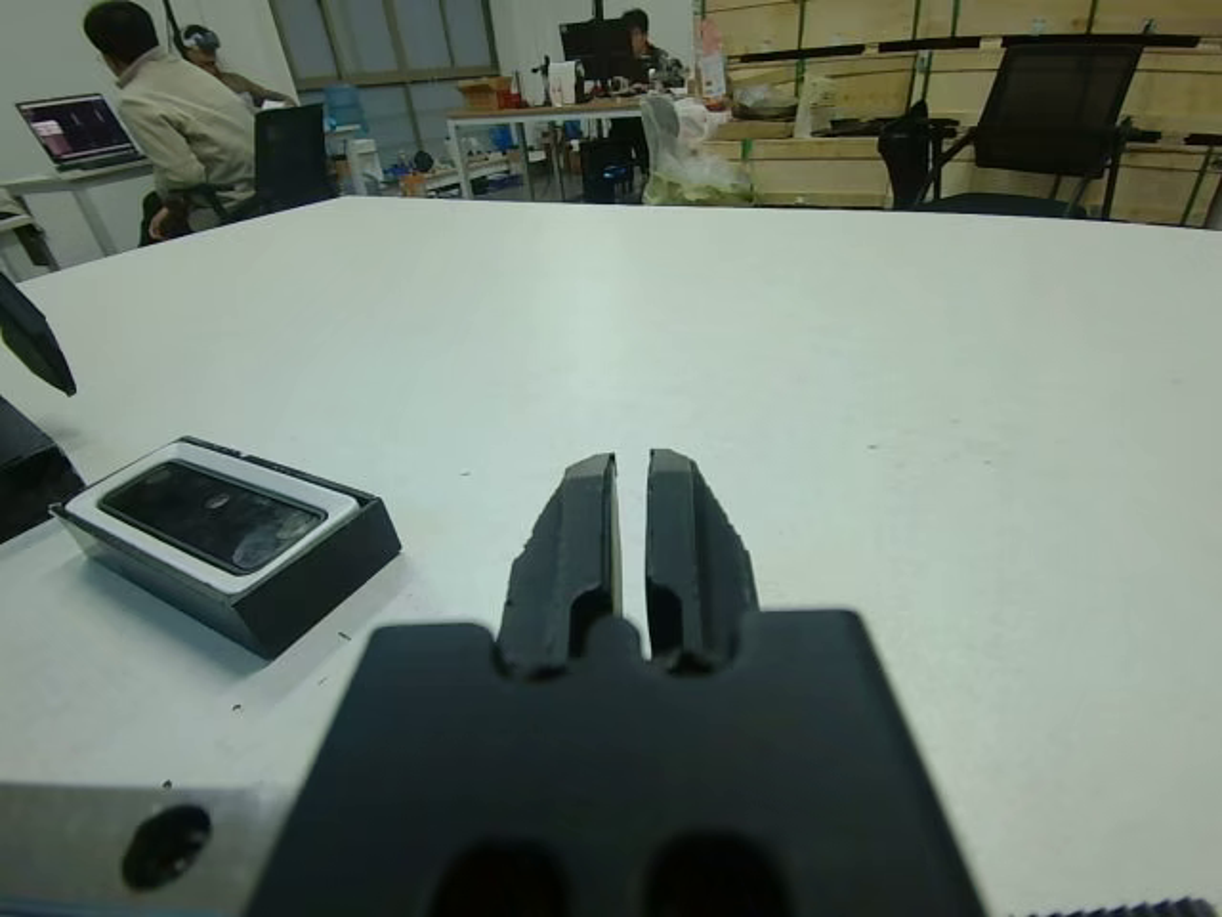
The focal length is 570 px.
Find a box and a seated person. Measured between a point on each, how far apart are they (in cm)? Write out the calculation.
Box: pixel (228, 535), depth ≈ 16.6 cm
Seated person: pixel (172, 115), depth ≈ 174.5 cm
Difference in the image plane ≈ 179.4 cm
Depth difference = 174.5 − 16.6 = 157.9 cm
Total distance = √(difference in the image plane² + depth difference²) = √(179.4² + 157.9²) = 239.0 cm
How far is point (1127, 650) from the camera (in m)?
0.138
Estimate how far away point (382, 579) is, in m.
0.178
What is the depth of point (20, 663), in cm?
15.9
